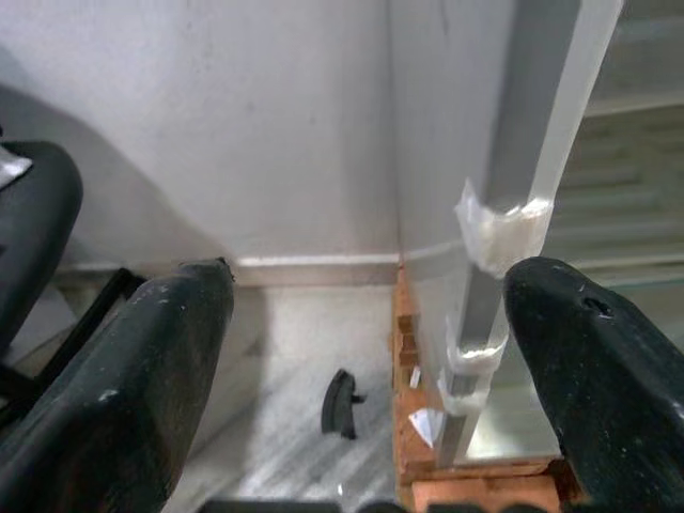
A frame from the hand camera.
Q1. From where this photo was taken, how far away is the spot at pixel 306,89 (inches)? Format: JSON
A1. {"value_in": 24.9}

Q2. What depth does the camera see the spot at pixel 173,72 at (inches)? Format: JSON
A2. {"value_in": 24.5}

Q3. How much depth separates the spot at pixel 341,424 from the spot at pixel 89,297 (inches)? Format: JSON
A3. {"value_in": 8.9}

Q4. In this image, which is closer: the spot at pixel 313,386 or the spot at pixel 120,40? Format: JSON
A4. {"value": "spot at pixel 120,40"}

